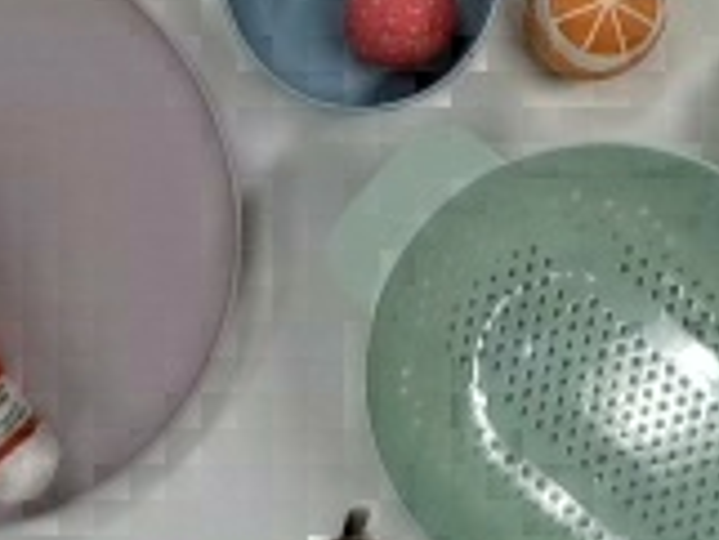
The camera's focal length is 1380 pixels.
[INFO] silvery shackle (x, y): no silvery shackle in this image
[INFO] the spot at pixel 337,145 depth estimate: 591mm
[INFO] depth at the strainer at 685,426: 557mm
